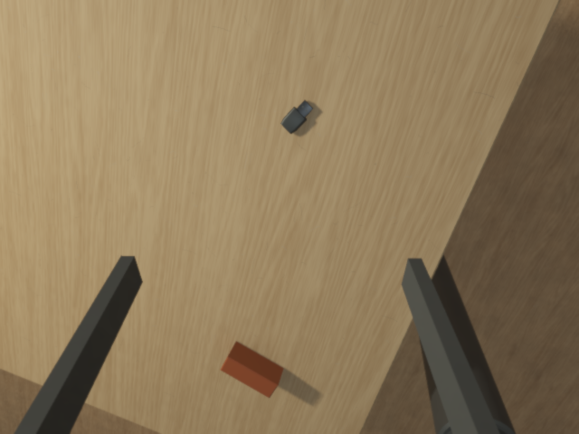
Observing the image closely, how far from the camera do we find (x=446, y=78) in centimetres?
32.1

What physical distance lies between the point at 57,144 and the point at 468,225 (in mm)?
1007

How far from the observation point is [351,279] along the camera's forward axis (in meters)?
0.410

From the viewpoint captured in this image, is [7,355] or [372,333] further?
[7,355]

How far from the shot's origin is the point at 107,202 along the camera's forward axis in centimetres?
44.9

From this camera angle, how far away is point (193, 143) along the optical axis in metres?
0.396

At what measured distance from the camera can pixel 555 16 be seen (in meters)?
0.833

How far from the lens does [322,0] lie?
1.056 feet

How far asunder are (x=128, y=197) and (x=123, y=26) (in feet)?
0.615

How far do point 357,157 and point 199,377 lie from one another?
0.385 meters

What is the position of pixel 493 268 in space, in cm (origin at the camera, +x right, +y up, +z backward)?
(60.5, -15.2, -106.4)

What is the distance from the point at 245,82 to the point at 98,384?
525 millimetres

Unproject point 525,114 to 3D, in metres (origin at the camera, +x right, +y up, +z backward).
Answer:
(0.600, 0.261, -0.913)

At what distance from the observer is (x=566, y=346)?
1097 millimetres

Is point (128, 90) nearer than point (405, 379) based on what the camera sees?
Yes

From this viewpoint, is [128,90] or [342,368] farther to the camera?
[342,368]

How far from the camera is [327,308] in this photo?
16.94 inches
